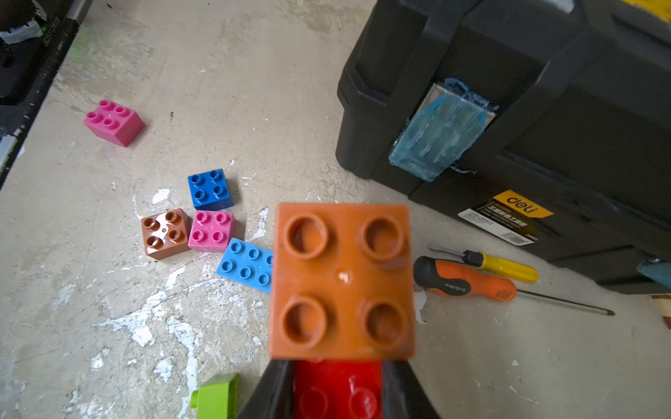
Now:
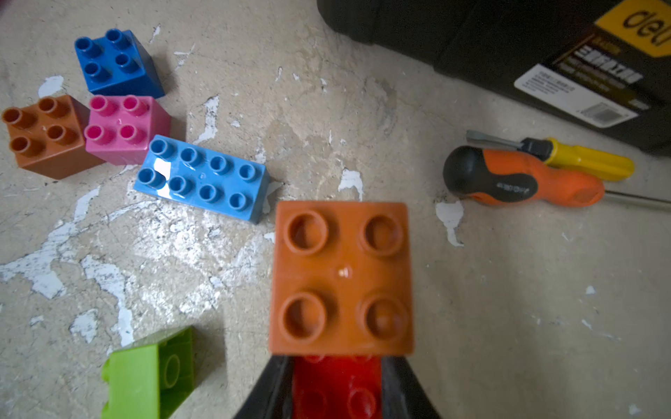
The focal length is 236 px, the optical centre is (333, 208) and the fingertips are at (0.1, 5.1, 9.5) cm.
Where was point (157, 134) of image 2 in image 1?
[232, 237]
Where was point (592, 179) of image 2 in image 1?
[508, 283]
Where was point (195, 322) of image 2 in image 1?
[240, 370]
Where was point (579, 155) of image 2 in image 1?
[501, 265]
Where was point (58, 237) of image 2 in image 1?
[153, 301]
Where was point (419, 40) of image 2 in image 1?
[398, 183]
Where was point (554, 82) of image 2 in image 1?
[481, 218]
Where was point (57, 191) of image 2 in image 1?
[156, 268]
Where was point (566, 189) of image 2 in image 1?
[491, 289]
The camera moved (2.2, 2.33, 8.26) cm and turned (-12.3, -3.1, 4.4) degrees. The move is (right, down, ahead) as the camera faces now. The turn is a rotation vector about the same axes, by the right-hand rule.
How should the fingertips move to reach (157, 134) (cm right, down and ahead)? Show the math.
Match in image 1: (232, 237)
Lens distortion: small
Corrected for the turn = (232, 237) rotated by (12.3, 3.1, -4.4) degrees = (248, 193)
Disparity in x = 248 - 157 = 91 px
Pixels from centre = 248 - 333 = -85 px
Depth = (focal length · move right - pixels from centre · move ahead) / disparity = (236 · 2.2 - (-85) · 8.26) / 91 = (519.2 - (-702.1)) / 91 = 1221.3 / 91 = 13.4 cm
Right of the camera ≈ -10.0 cm
Down from the camera ≈ -3.9 cm
Offset = (right, down, depth) - fingertips = (-10.0, -3.9, 13.4) - (0.1, 5.1, 9.5) = (-10.1, -9.0, 3.9) cm
Would the fingertips close on that exact spot? no
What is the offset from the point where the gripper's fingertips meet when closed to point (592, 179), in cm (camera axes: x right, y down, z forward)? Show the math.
Match in image 1: (508, 283)
Lens distortion: small
Corrected for the turn = (508, 283) rotated by (12.3, 3.1, -4.4) degrees = (525, 218)
Disparity in x = 525 - 592 = -67 px
Pixels from centre = 525 - 333 = 192 px
Depth = (focal length · move right - pixels from centre · move ahead) / disparity = (236 · 2.2 - 192 · 8.26) / (-67) = (519.2 - 1585.92) / (-67) = -1066.72 / (-67) = 15.9 cm
Right of the camera = (x - centre x) · depth / focal length = (592 - 333) · 15.9 / 236 = 17.4 cm
Down from the camera = (y - centre y) · depth / focal length = (179 - 208) · 15.9 / 236 = -2.0 cm
Offset = (right, down, depth) - fingertips = (17.4, -2.0, 15.9) - (0.1, 5.1, 9.5) = (17.3, -7.1, 6.4) cm
Would the fingertips close on that exact spot? no
